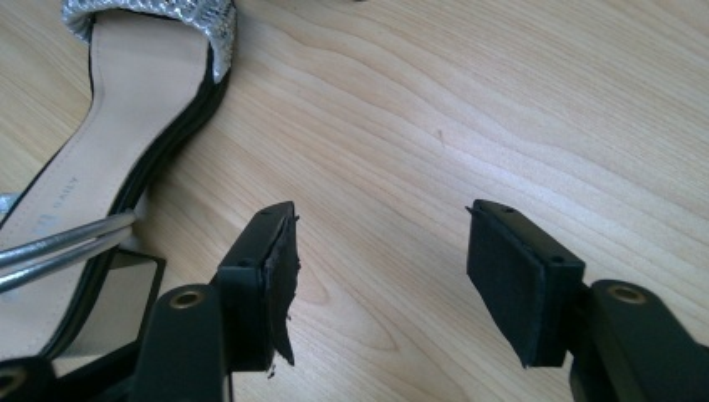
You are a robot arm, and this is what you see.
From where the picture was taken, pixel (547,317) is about 72 millimetres away.
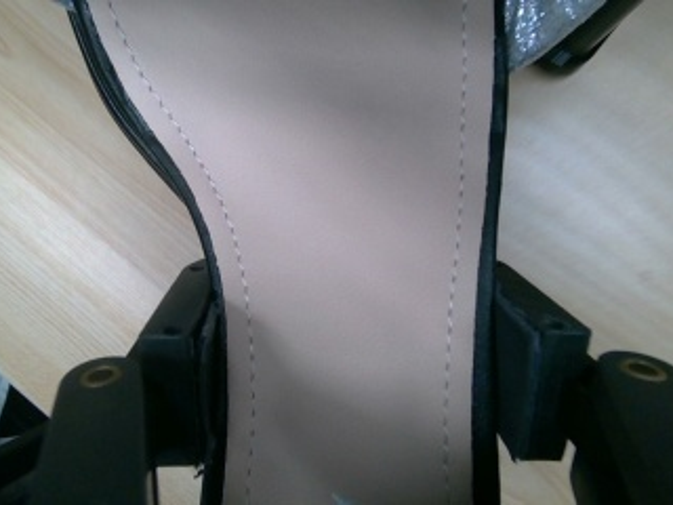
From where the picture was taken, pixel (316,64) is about 68 millimetres away.
